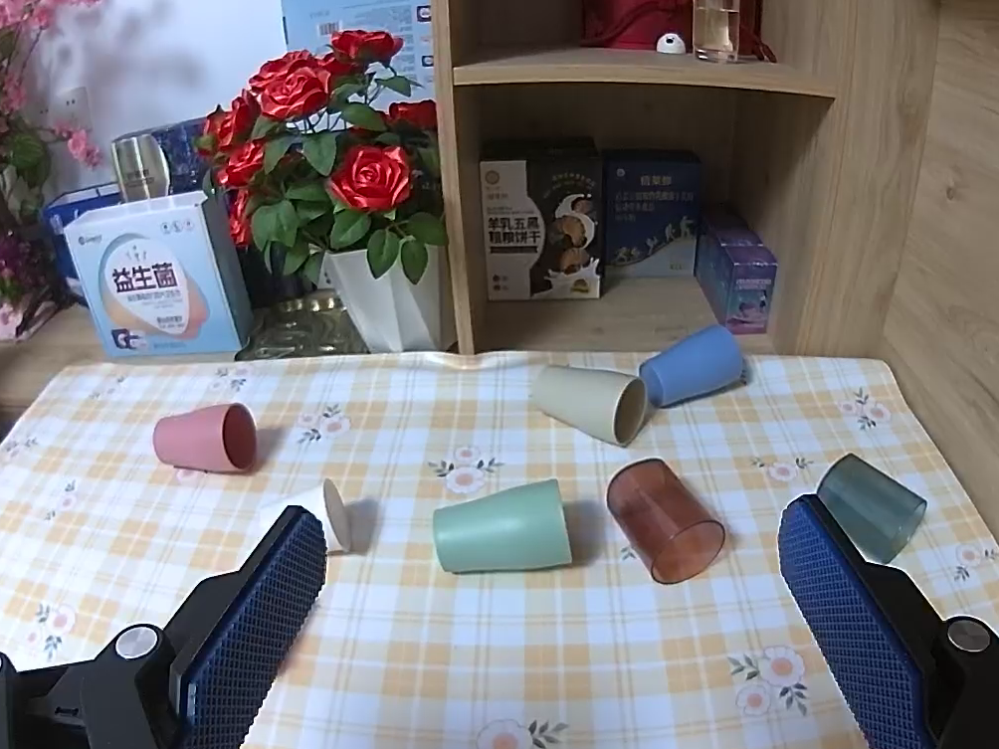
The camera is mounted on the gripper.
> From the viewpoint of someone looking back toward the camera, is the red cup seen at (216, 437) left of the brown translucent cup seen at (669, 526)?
No
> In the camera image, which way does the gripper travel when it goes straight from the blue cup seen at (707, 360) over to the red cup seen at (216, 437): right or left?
Left
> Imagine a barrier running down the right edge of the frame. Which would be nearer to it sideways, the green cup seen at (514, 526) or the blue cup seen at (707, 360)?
The blue cup
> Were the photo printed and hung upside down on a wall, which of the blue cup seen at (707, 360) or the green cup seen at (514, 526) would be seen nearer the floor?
The blue cup
